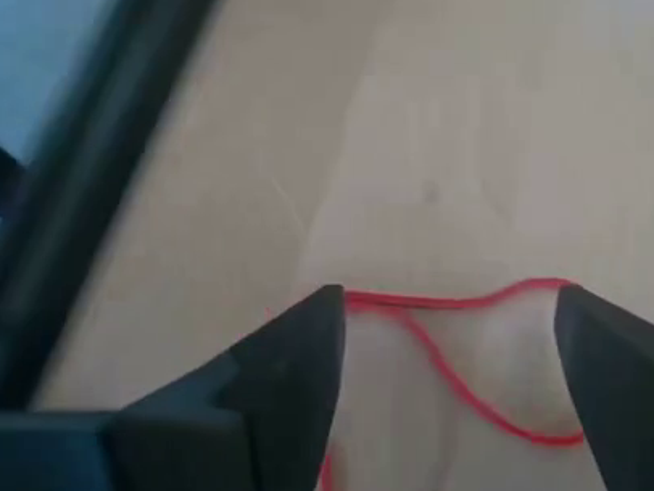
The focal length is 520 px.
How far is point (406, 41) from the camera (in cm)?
14.7
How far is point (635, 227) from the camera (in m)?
0.127
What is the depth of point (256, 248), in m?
0.129
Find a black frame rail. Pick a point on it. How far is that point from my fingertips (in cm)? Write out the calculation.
Where the fingertips would meet: at (449, 320), depth ≈ 10.9 cm
Black frame rail: at (99, 189), depth ≈ 13.4 cm
Forward = object depth − fingertip depth = 13.4 − 10.9 = 2.5 cm
Right of the fingertips ≈ -8.8 cm
Down from the fingertips ≈ -3.0 cm
Distance = √(forward² + right² + down²) = √(2.5² + (-8.8)² + (-3.0)²) = 9.6 cm
